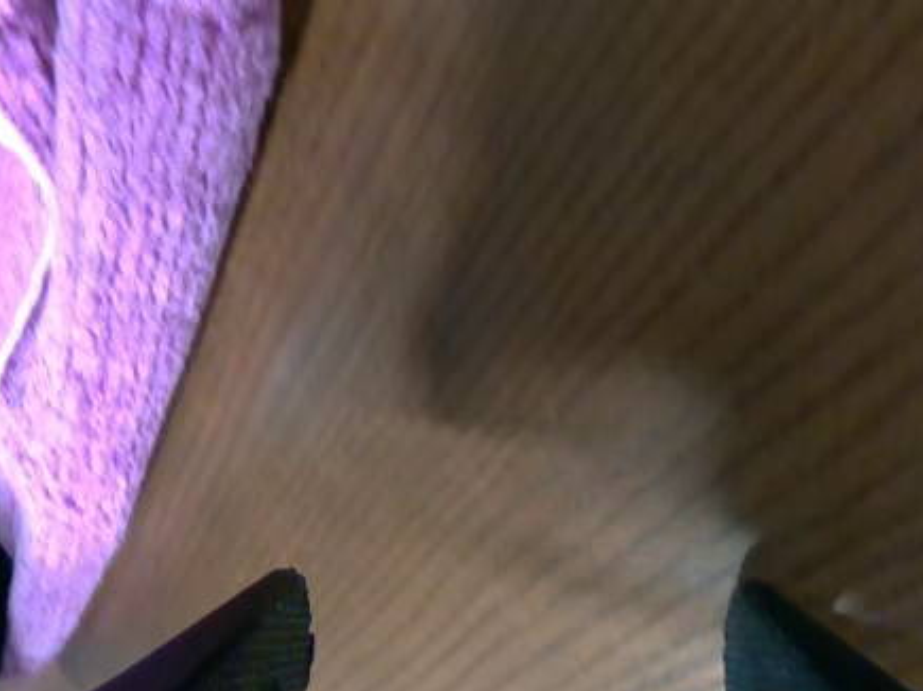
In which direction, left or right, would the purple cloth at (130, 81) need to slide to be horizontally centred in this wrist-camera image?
Right
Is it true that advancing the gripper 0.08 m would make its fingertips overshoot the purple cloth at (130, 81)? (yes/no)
Yes
